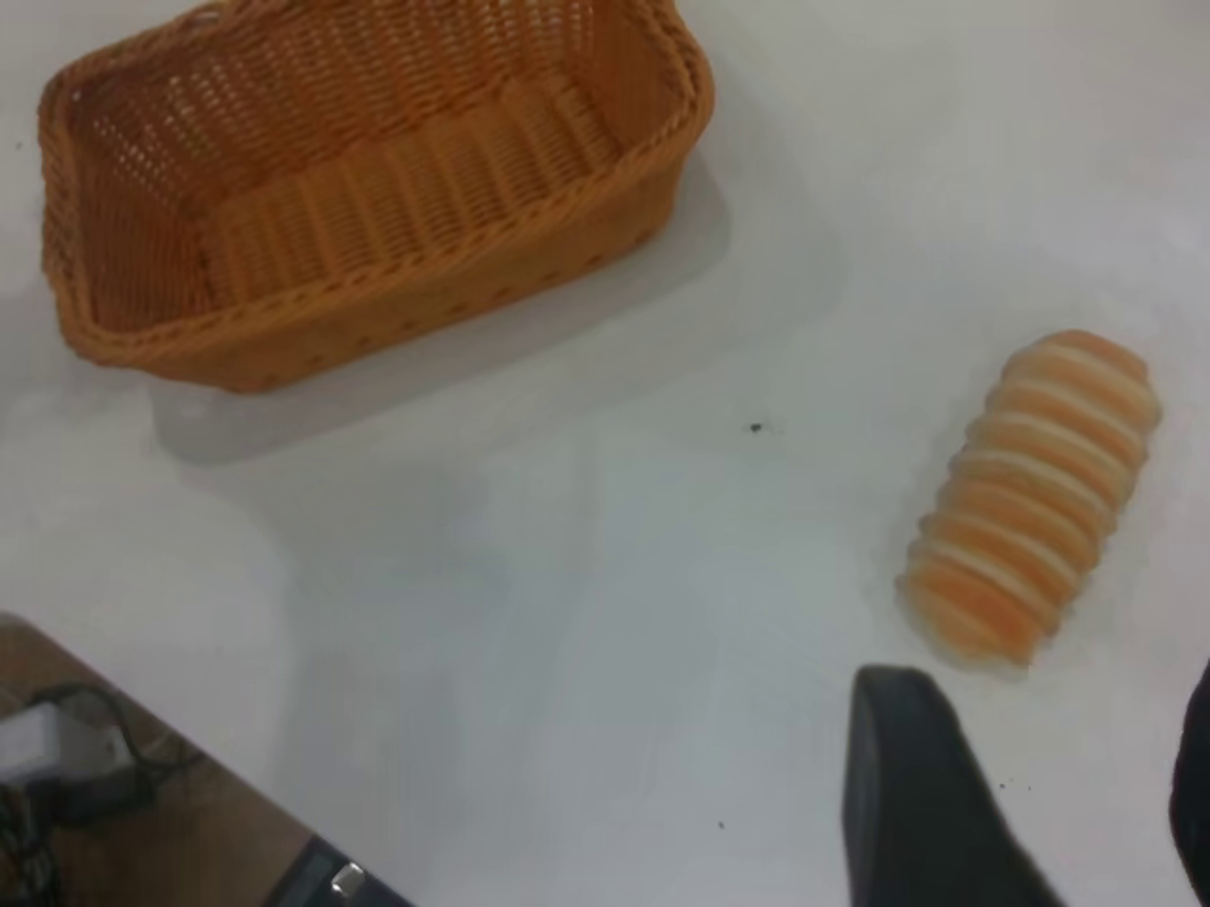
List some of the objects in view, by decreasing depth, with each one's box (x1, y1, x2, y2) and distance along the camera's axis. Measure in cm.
brown wicker basket: [40, 0, 713, 391], 61.3 cm
bread roll: [898, 331, 1163, 665], 42.7 cm

